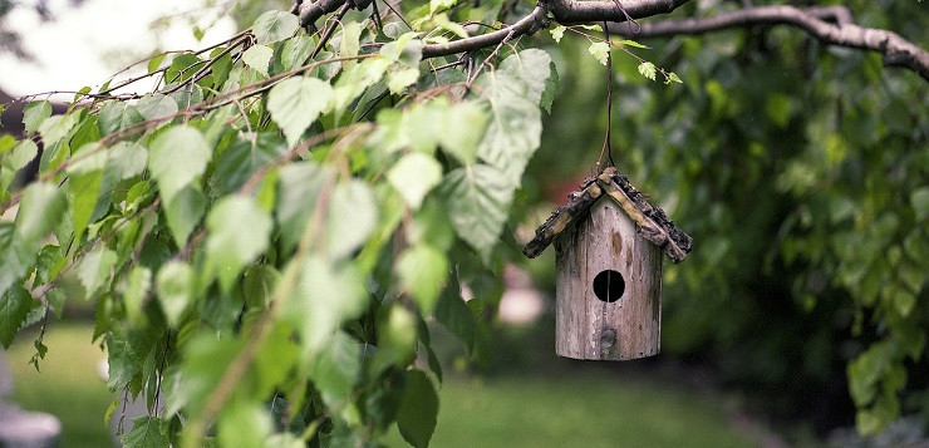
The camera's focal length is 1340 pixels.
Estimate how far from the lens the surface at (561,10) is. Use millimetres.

It's about 1116 mm away.

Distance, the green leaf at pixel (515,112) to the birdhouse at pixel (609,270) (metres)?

The distance is about 0.374 m.

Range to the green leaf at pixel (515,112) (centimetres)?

Maybe 89.7 cm.

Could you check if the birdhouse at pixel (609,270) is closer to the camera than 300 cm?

yes

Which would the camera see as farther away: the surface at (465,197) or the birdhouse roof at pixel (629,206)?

The birdhouse roof at pixel (629,206) sits farther back.

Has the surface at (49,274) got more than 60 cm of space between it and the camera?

yes

